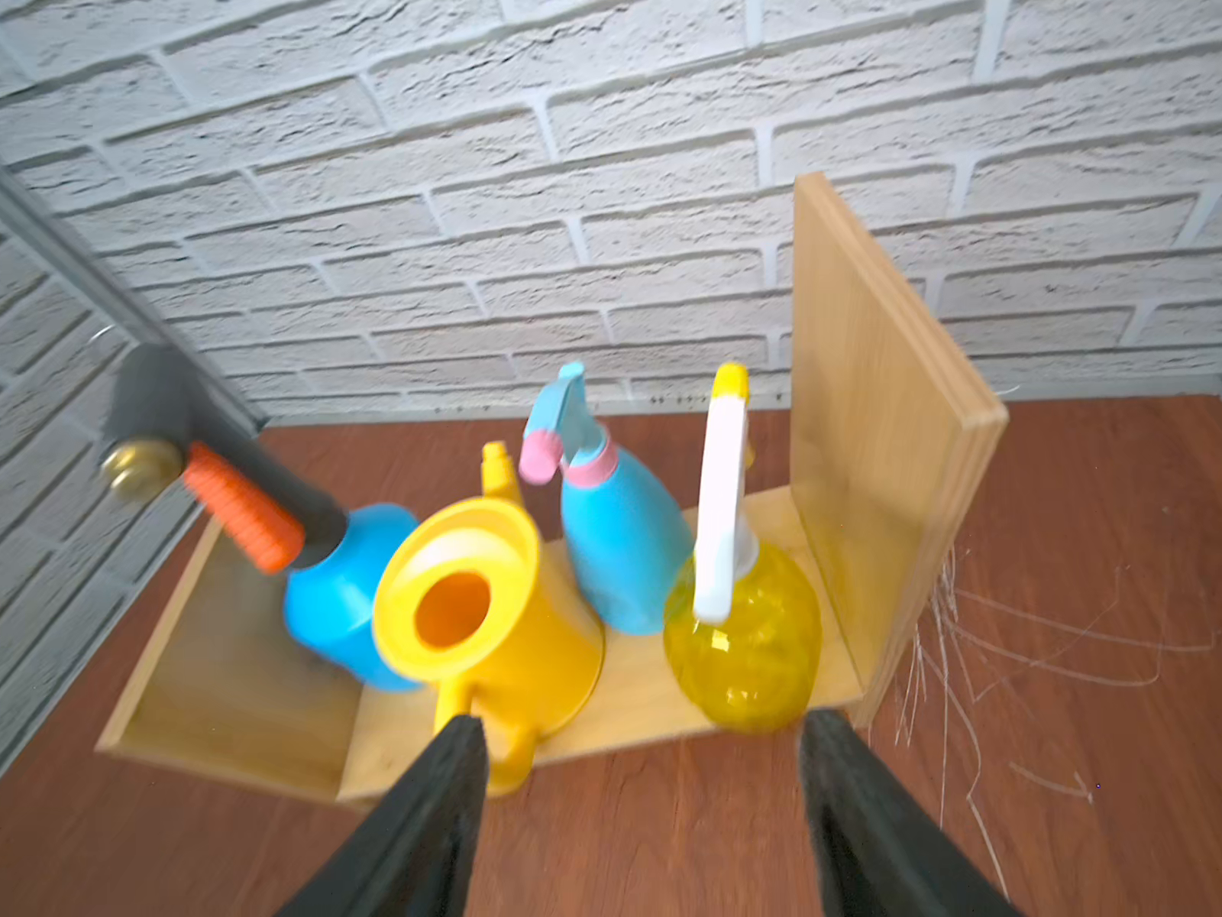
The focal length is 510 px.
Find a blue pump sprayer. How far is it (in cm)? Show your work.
Location: (629, 539)
Endpoints: (563, 524), (654, 476)
Span in the image = √((654 − 563)² + (524 − 476)²) = 103 px
True span ≈ 6.0 cm
Depth = focal length × true span / span in the image = 510 × 6.0 / 103 = 29.7 cm
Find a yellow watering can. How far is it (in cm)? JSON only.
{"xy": [486, 625], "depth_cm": 26.6}
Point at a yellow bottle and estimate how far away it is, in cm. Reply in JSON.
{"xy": [761, 597], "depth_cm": 26.3}
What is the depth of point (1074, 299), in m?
0.45
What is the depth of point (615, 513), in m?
0.29
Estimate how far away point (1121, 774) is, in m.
0.32
